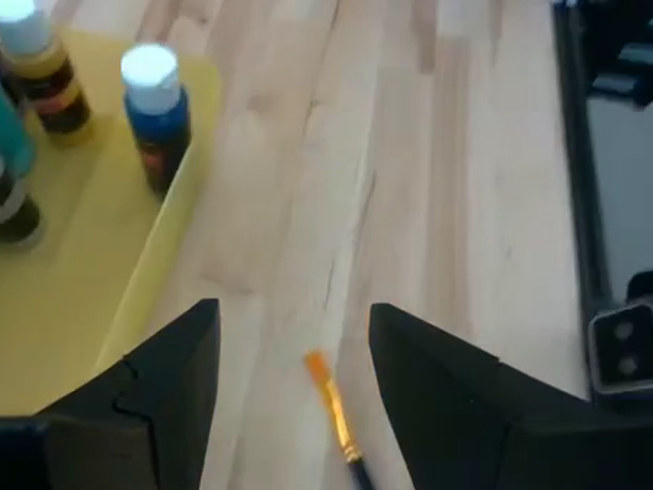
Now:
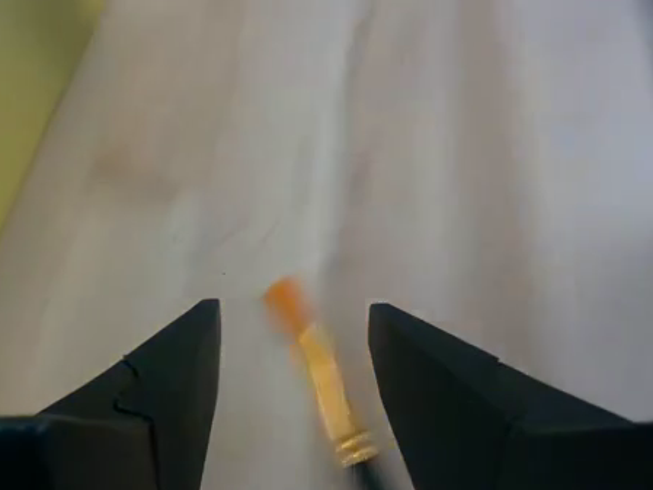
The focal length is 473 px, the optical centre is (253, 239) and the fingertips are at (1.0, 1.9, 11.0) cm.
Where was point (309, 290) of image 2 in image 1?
[332, 358]
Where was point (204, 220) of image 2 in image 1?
[269, 312]
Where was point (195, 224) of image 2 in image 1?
[264, 314]
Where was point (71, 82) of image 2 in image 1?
[191, 217]
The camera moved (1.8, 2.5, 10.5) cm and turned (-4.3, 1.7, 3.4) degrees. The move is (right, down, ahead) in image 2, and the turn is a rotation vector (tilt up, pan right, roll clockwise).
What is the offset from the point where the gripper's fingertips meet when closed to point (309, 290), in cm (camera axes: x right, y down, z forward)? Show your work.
Same point in image 1: (332, 358)
Lens distortion: small, but the parallax is too slight for a reliable depth
Depth ≈ 14.1 cm
Right of the camera = (x - centre x) × depth / focal length = (309 - 253) × 14.1 / 473 = 1.7 cm
Down from the camera = (y - centre y) × depth / focal length = (290 - 239) × 14.1 / 473 = 1.5 cm
Offset = (right, down, depth) - fingertips = (1.7, 1.5, 14.1) - (1.0, 1.9, 11.0) = (0.7, -0.4, 3.1) cm
Between the fingers? no
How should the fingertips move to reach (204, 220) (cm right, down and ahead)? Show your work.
Same point in image 1: (269, 312)
Lens distortion: small
Corrected for the turn = (269, 312) rotated by (4.3, -1.7, -3.4) degrees = (258, 275)
Shift in y = 275 - 220 = 55 px
Pixels from centre = 275 - 239 = 36 px
Depth = (focal length × move down - pixels from centre × move ahead) / shift = (473 × 2.5 - 36 × 10.5) / 55 = (1182.5 - 378) / 55 = 804.5 / 55 = 14.6 cm
Right of the camera = (x - centre x) × depth / focal length = (204 - 253) × 14.6 / 473 = -1.5 cm
Down from the camera = (y - centre y) × depth / focal length = (220 - 239) × 14.6 / 473 = -0.6 cm
Offset = (right, down, depth) - fingertips = (-1.5, -0.6, 14.6) - (1.0, 1.9, 11.0) = (-2.5, -2.5, 3.6) cm
Between the fingers? no
